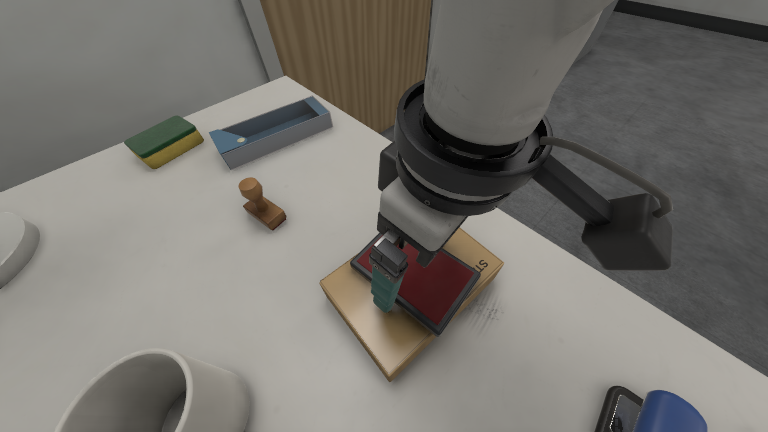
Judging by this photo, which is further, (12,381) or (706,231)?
(706,231)

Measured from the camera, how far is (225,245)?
0.354 metres

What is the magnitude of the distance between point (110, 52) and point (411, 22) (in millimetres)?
1196

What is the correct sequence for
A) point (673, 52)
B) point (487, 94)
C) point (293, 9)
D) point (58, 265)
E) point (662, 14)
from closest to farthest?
point (487, 94), point (58, 265), point (293, 9), point (673, 52), point (662, 14)

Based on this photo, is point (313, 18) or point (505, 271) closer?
point (505, 271)

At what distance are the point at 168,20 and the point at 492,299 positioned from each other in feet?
3.556

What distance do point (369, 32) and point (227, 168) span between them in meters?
1.097

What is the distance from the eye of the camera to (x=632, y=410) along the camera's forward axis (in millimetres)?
230

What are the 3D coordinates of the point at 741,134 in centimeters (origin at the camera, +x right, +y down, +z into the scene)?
(206.1, -47.0, 156.5)

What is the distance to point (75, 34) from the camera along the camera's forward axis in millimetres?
672

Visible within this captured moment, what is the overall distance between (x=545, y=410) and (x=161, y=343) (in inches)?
14.92

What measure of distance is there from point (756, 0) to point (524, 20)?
403.0 cm

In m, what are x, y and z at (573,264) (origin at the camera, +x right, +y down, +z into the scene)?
(0.225, 0.058, 0.322)

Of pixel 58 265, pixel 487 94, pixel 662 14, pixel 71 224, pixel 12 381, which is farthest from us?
pixel 662 14

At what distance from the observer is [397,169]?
0.142 m

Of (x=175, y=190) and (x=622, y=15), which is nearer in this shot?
(x=175, y=190)

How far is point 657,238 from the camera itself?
4.04 inches

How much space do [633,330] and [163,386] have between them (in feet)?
1.453

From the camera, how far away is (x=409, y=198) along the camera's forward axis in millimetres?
136

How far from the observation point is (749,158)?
144.5 centimetres

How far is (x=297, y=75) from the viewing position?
1.105 metres

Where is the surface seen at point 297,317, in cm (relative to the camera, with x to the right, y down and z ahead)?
(-9.4, 11.0, 29.5)

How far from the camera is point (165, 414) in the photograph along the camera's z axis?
23.9 centimetres
